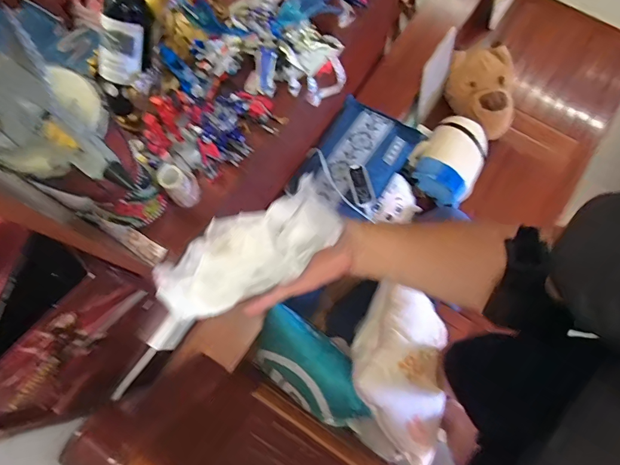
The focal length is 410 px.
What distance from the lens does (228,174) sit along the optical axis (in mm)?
800

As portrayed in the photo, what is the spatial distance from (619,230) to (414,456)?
835 millimetres

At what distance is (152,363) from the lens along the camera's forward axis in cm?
86.4

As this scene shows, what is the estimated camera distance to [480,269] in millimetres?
394

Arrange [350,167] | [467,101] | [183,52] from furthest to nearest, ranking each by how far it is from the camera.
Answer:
[467,101], [350,167], [183,52]

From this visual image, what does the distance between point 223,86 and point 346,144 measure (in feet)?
1.341

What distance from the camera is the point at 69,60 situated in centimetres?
195.2

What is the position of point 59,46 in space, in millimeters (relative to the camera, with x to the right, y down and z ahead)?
(-1170, -867, 1894)

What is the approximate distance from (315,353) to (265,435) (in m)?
0.213

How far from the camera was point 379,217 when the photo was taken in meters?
1.207

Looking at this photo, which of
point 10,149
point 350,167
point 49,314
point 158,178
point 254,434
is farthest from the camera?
point 350,167

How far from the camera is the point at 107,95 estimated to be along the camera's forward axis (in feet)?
2.433

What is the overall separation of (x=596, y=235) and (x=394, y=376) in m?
0.606

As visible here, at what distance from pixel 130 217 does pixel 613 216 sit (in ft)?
2.207

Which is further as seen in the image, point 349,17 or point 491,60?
point 491,60

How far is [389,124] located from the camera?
115.1 cm

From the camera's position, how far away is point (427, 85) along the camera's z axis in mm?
1252

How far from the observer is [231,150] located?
2.608 ft

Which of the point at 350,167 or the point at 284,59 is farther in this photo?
the point at 350,167

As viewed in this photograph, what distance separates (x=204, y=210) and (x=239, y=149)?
139 mm

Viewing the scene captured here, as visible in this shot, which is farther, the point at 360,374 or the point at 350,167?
the point at 350,167

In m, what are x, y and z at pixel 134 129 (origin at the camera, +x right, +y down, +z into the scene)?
(-0.351, -0.206, 0.809)

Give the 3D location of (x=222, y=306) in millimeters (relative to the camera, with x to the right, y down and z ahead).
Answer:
(-86, 72, 398)
